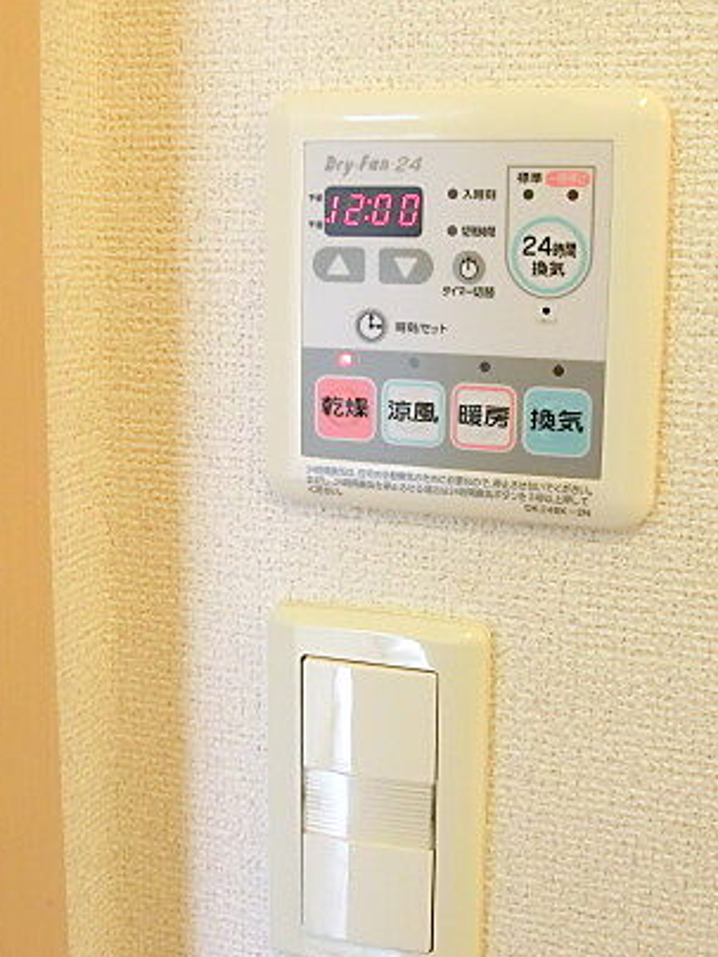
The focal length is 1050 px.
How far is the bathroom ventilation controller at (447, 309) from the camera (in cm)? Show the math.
Edges: (468, 89), (471, 522)
Physical size ≈ 12.1 cm
Size in the image = sqrt((471 - 468)^2 + (522 - 89)^2) = 433 px
Depth = focal length * physical size / size in the image = 1050 * 12.1 / 433 = 29.3 cm
